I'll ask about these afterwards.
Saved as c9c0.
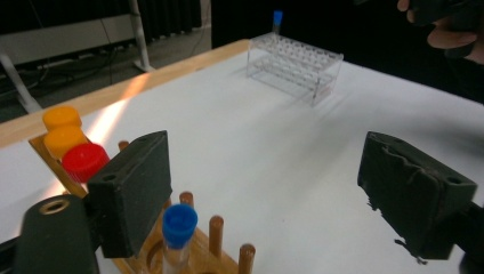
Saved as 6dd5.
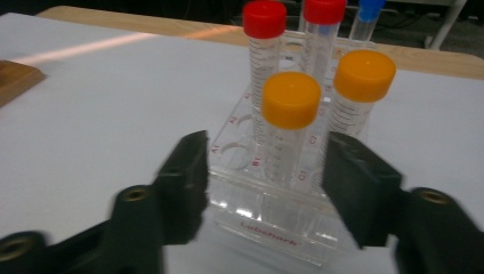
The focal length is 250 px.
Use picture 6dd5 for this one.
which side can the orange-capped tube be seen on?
right
